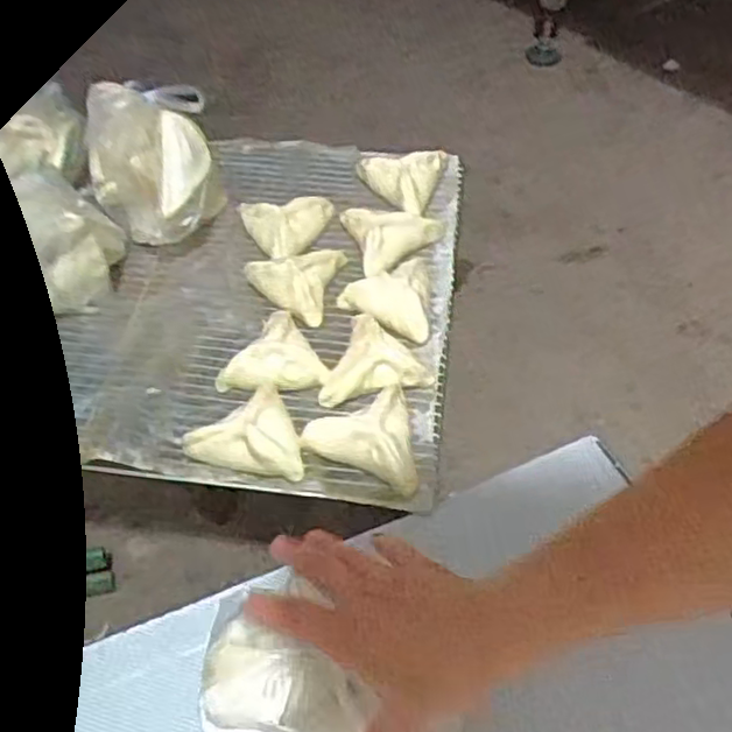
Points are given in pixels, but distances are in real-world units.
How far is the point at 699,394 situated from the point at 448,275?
49.7 centimetres

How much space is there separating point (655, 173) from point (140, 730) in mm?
1313

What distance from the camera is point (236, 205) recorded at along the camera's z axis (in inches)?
38.05

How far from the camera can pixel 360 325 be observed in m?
0.764

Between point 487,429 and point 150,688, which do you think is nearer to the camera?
point 150,688

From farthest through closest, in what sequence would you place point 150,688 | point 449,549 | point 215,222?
point 215,222 → point 449,549 → point 150,688

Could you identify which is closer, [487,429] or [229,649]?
[229,649]

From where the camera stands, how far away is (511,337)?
4.016ft

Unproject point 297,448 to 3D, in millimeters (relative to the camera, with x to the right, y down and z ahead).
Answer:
(-59, 71, 675)

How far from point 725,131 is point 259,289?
1208mm

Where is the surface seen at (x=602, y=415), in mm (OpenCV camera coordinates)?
(342, 72, 1131)

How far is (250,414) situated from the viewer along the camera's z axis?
0.671 metres

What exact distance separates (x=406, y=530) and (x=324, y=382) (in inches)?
6.49

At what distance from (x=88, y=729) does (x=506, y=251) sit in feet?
3.357

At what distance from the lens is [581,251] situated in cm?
135.2

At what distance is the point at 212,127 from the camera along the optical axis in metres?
2.017

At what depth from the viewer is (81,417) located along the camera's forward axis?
2.429 feet

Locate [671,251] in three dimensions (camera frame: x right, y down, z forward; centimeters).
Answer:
(52.0, -19.5, 132.7)

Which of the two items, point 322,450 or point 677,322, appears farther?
point 677,322

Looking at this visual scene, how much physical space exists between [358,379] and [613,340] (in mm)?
628

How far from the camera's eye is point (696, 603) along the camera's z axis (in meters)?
0.325

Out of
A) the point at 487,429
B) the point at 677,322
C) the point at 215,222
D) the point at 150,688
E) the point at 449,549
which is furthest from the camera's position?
the point at 677,322

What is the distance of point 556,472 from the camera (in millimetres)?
682
